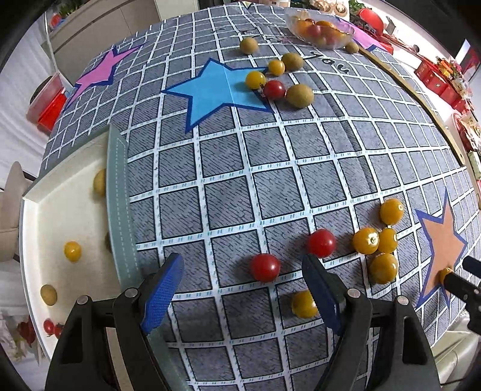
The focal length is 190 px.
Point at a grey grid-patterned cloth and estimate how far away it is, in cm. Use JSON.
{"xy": [271, 156], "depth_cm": 14.9}
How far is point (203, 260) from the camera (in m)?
0.129
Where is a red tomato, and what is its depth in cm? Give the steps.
Pixel: (265, 267)
Opposite edges: (249, 268), (280, 268)
Apparent size = 280 − 249 = 31 px
Physical size ≈ 2.0 cm
Depth = focal length × physical size / apparent size = 190 × 2.0 / 31 = 12.3 cm
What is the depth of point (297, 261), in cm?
12.7
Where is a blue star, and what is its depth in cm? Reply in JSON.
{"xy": [216, 87], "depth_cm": 17.6}
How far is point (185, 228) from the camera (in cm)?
13.6
